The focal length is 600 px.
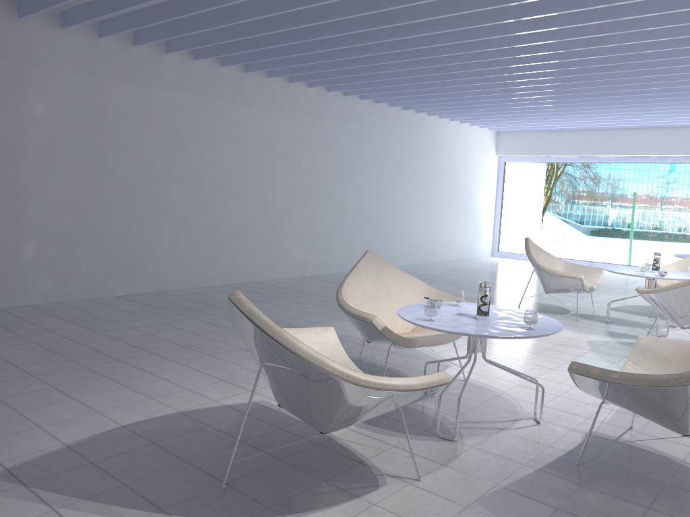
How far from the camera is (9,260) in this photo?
519 centimetres

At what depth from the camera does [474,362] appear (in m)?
3.02

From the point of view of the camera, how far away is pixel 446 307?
3.27 m

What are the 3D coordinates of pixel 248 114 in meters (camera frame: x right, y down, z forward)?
(-1.12, -1.68, 6.99)

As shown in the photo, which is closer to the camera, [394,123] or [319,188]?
[319,188]

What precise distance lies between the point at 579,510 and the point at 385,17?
3804 mm

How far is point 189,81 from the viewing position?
20.8 feet

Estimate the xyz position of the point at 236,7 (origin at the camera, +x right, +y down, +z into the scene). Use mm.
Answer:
(-874, -2022, 4800)

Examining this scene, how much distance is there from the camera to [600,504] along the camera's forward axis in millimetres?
2275

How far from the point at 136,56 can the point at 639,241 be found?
391 inches

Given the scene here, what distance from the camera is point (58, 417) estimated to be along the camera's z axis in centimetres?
285

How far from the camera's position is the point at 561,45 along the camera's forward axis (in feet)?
17.1

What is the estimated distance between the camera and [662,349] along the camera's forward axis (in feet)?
9.84

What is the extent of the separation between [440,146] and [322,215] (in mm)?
3105

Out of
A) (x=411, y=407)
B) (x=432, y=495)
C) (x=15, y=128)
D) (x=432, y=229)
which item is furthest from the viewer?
(x=432, y=229)

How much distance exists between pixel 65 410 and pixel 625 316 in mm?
5410

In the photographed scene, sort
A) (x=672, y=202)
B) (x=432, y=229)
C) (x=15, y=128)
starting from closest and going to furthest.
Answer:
(x=15, y=128) → (x=432, y=229) → (x=672, y=202)

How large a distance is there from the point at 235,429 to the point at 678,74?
19.2 ft

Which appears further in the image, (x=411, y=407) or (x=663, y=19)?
(x=663, y=19)

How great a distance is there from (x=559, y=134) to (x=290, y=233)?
592 centimetres

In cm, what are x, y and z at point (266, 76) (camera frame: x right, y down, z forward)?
(-94, -218, 713)

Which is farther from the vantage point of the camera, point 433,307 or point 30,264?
point 30,264

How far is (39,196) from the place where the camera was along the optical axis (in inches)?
209
